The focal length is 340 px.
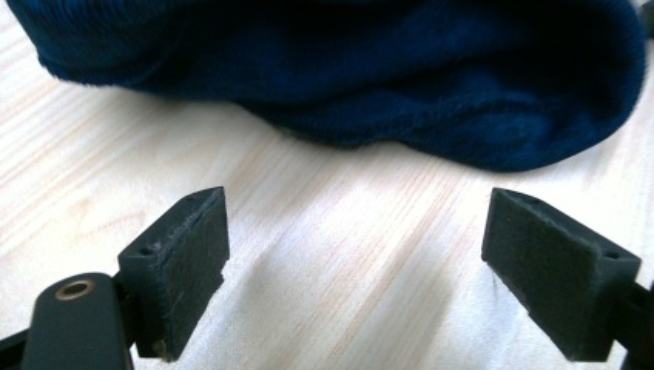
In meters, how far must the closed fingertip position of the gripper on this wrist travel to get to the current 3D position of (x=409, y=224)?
0.026

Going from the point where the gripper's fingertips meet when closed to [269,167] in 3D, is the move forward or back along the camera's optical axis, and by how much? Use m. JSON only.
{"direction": "forward", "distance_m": 0.022}

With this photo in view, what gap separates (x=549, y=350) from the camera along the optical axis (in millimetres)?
108

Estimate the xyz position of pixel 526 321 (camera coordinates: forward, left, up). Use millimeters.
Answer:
(112, -67, -46)

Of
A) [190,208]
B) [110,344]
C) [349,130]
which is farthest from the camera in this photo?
[349,130]

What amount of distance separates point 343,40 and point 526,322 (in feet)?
0.381

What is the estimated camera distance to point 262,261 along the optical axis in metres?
0.120

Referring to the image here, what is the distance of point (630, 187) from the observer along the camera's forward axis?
133 millimetres

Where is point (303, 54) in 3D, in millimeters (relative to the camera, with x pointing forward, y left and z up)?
(121, 9, 47)

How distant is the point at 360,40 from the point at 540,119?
0.075 meters

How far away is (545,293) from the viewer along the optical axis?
0.246ft

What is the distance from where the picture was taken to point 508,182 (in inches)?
5.27

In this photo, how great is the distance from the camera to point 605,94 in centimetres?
12.4

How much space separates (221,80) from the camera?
12.2 centimetres

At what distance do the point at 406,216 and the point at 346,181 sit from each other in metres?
0.027

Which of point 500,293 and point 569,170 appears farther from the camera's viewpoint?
point 569,170

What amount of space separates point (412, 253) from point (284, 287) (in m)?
0.047

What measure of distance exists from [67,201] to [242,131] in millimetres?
72

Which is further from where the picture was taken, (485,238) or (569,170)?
(569,170)

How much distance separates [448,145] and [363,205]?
0.136 ft

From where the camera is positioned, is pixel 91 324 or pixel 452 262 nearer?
pixel 91 324

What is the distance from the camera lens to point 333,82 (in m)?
0.122

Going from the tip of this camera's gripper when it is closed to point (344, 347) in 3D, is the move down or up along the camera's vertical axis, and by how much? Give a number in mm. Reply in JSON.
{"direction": "down", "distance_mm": 45}

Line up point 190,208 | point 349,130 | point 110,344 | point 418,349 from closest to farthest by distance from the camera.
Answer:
point 110,344
point 190,208
point 418,349
point 349,130

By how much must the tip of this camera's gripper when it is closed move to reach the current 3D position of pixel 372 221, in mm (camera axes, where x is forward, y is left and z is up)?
(13, -7, -6)

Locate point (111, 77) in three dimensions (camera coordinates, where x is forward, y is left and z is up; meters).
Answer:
(0.103, 0.066, 0.033)

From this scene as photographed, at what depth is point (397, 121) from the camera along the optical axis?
0.127 metres
